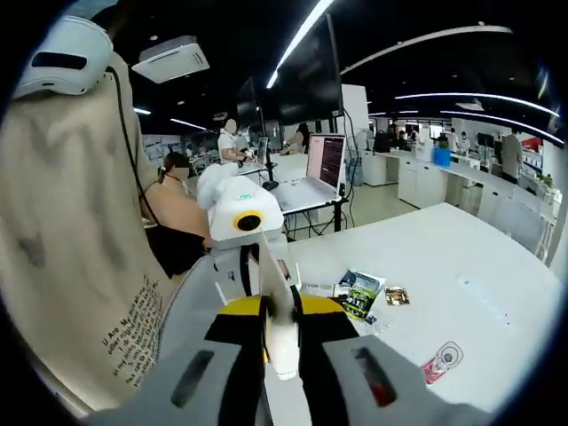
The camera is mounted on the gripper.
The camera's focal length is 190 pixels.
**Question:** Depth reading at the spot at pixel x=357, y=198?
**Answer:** It's about 3.052 m away.

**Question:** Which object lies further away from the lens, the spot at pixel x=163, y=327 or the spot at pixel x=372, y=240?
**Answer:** The spot at pixel x=372, y=240 lies farther out.

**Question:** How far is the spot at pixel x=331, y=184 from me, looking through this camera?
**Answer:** It's about 0.706 m away.

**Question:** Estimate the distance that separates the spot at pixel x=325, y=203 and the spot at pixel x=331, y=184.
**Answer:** Around 0.092 m.

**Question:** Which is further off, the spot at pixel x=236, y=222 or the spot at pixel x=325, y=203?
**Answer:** I'd go with the spot at pixel x=325, y=203.

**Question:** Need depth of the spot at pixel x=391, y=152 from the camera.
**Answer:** Close to 3.095 m.

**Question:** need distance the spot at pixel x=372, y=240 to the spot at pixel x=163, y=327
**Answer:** Around 0.673 m, point to point.

